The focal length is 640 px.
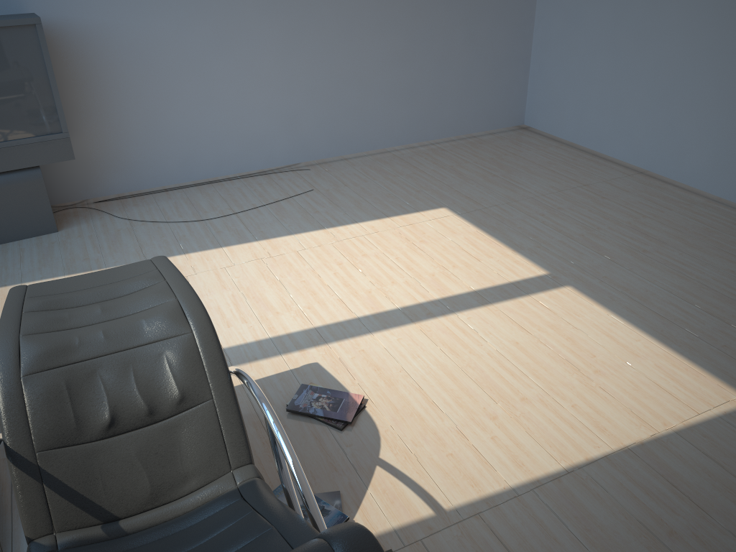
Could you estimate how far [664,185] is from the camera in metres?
5.28

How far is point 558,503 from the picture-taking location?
2.41 metres

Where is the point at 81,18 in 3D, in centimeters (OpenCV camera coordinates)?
(-205, -185, 457)

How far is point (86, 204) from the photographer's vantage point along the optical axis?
5.13 metres

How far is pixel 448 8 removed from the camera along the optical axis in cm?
582

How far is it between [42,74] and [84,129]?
666 millimetres

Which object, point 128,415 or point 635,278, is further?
point 635,278

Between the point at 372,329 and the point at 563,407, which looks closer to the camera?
the point at 563,407

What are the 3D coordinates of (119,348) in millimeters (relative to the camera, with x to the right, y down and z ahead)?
(-862, 251, 2212)

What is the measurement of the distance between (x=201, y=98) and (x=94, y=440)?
3736 mm

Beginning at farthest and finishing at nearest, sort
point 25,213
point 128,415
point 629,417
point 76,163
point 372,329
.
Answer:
point 76,163, point 25,213, point 372,329, point 629,417, point 128,415

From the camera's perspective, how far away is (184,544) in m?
1.74

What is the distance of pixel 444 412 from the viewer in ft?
9.42

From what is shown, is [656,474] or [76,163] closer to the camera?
[656,474]

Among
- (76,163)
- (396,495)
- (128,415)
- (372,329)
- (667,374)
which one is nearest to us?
(128,415)

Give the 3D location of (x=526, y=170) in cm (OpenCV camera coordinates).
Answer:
(140, -93, 564)

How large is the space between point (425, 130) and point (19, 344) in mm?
4713

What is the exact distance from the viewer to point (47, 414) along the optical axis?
6.59 ft

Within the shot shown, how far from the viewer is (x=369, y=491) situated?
247 centimetres

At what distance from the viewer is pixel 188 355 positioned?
2210 millimetres

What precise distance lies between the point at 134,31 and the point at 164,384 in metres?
3.56

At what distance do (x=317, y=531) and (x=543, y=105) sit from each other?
5.79 m

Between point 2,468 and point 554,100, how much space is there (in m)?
5.58
